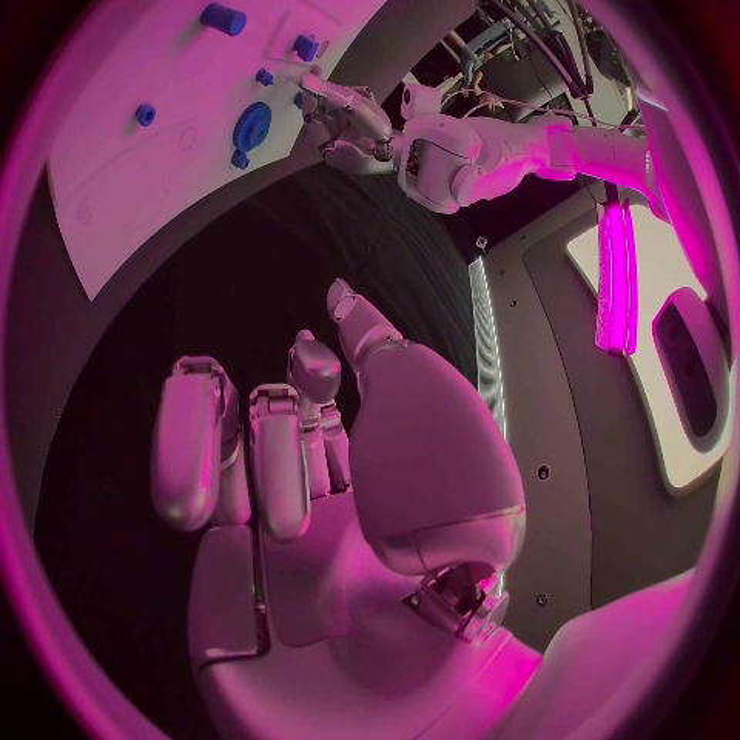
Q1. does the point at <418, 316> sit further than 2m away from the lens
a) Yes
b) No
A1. b

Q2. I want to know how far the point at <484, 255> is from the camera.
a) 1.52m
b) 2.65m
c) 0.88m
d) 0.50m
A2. b

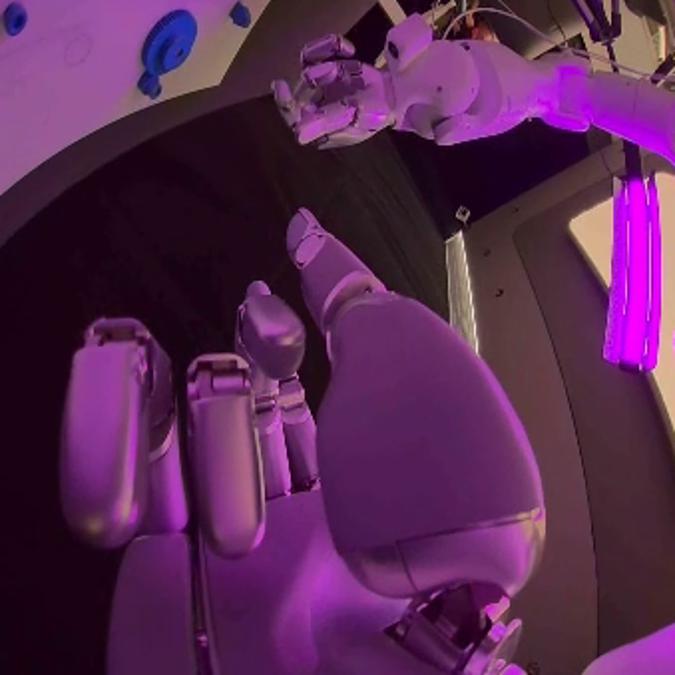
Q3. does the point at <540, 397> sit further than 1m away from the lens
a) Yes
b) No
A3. a

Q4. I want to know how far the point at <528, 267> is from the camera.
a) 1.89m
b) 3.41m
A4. a

